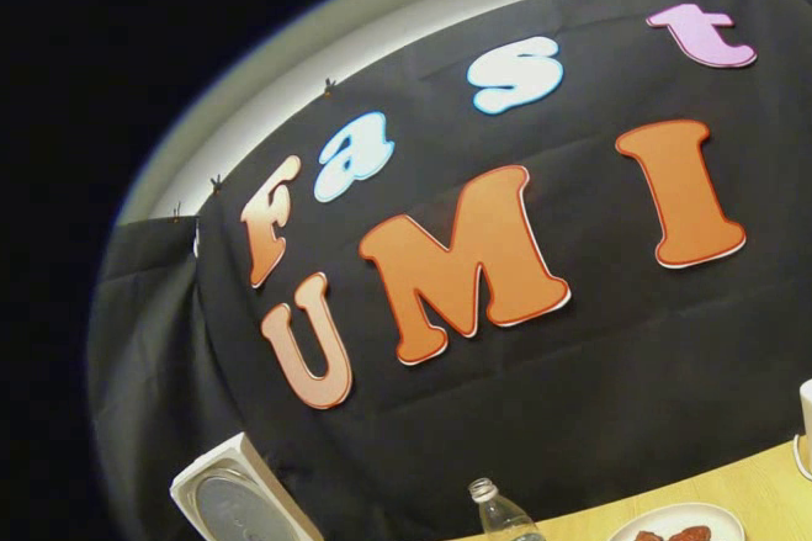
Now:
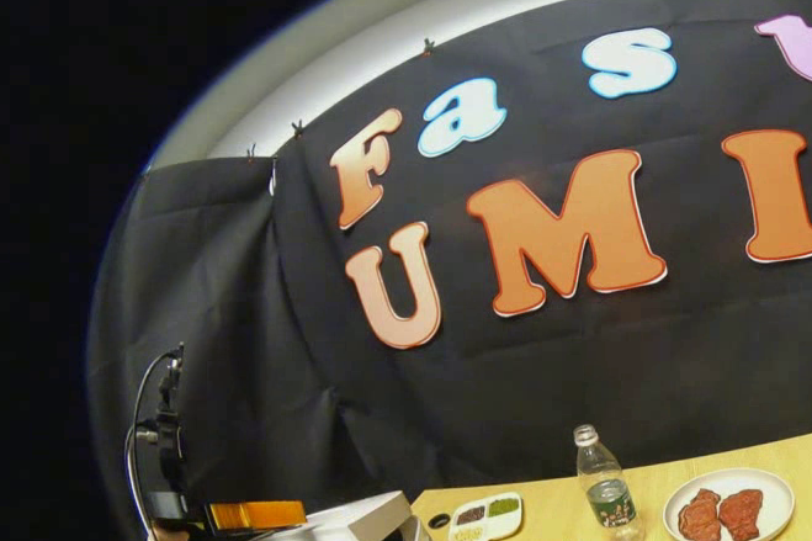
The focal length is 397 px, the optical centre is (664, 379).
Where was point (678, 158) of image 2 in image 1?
[570, 166]
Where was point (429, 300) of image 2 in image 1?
[338, 355]
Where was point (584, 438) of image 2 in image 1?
[482, 492]
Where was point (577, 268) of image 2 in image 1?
[474, 302]
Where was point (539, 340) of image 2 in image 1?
[451, 386]
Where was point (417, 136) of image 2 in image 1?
[313, 181]
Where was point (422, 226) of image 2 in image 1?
[320, 276]
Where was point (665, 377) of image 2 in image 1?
[589, 409]
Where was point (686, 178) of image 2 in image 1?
[581, 186]
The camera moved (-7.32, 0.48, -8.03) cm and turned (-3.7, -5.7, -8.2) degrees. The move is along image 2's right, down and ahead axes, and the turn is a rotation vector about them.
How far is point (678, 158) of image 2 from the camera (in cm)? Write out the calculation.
Same point in image 1: (570, 166)
Lens distortion: too large to triangulate
Depth by eye ≈ 64.3 cm
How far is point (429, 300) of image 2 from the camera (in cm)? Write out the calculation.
Same point in image 1: (338, 355)
Lens distortion: too large to triangulate
Depth by eye ≈ 76.9 cm
